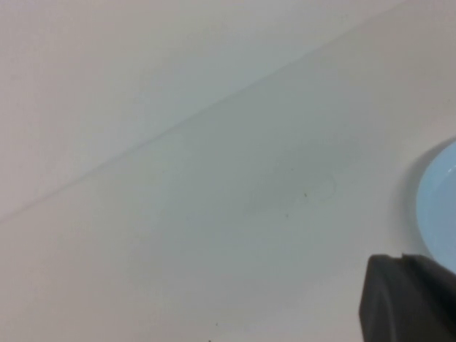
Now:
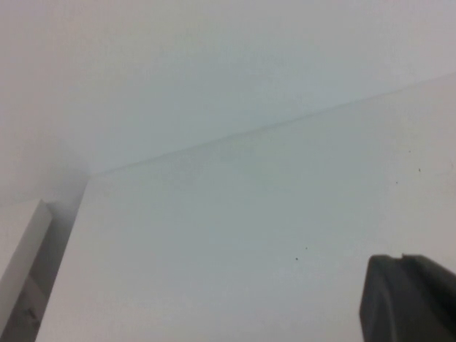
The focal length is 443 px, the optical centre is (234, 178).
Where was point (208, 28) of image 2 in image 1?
[43, 73]
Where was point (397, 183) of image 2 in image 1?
[292, 226]
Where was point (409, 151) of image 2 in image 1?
[296, 180]
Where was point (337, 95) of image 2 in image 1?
[210, 106]
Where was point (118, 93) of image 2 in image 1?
out of view
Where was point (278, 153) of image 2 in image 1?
[163, 194]
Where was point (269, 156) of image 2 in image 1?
[154, 199]
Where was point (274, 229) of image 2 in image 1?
[182, 312]
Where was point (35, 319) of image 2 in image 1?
out of view
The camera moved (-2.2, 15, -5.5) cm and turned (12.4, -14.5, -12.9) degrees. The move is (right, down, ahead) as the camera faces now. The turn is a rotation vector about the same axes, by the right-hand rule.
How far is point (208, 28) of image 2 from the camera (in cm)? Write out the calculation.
In image 1: (43, 73)
Lens distortion: small
With the camera's turn undone = (43, 73) rotated by (-12.4, 14.5, 12.9) degrees = (183, 150)
Parallax in y = 150 - 28 = 122 px
Pixels from centre = 150 - 178 = -28 px
Depth = (focal length * move down - pixels from centre * move ahead) / parallax = (443 * 15 - (-28) * (-5.5)) / 122 = (6645 - 154) / 122 = 6491 / 122 = 53.2 cm
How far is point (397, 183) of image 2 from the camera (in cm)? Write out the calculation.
In image 1: (292, 226)
Lens distortion: small
With the camera's turn undone = (292, 226) rotated by (-12.4, 14.5, 12.9) degrees = (393, 361)
Parallax in y = 361 - 183 = 178 px
Pixels from centre = 361 - 178 = 183 px
Depth = (focal length * move down - pixels from centre * move ahead) / parallax = (443 * 15 - 183 * (-5.5)) / 178 = (6645 - (-1006.5)) / 178 = 7651.5 / 178 = 43.0 cm
